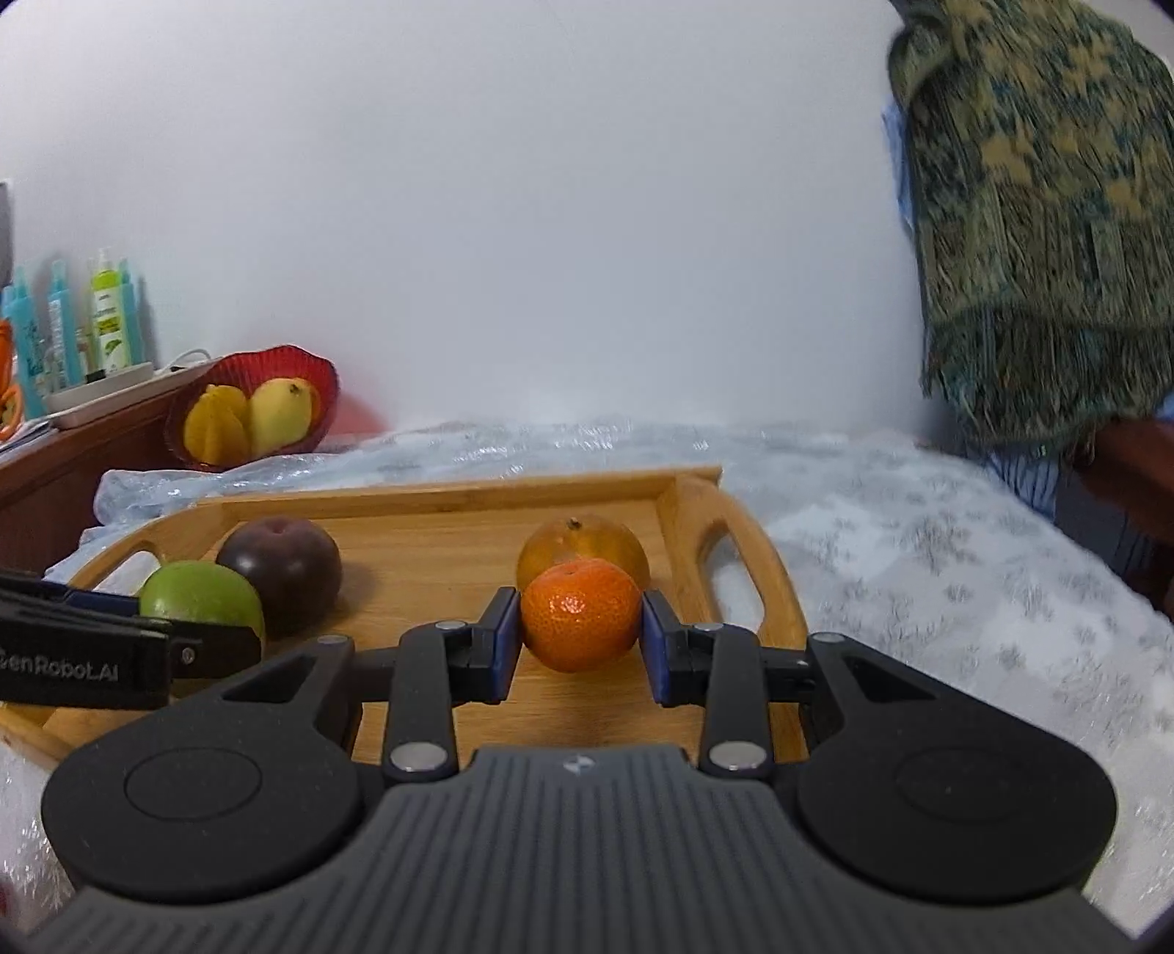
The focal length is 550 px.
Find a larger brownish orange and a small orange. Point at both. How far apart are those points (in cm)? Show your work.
Larger brownish orange: pixel (588, 534), depth ≈ 20.3 cm
Small orange: pixel (580, 610), depth ≈ 12.4 cm
Offset in the image plane ≈ 0.9 cm
Depth offset = 20.3 − 12.4 = 7.9 cm
Distance = √(offset in the image plane² + depth offset²) = √(0.9² + 7.9²) = 8.0 cm
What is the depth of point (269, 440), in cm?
48.6
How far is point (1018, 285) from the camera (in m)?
0.393
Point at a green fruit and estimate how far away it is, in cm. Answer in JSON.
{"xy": [193, 591], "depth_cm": 15.9}
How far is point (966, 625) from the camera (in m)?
0.199
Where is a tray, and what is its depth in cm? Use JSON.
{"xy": [430, 551], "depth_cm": 29.1}
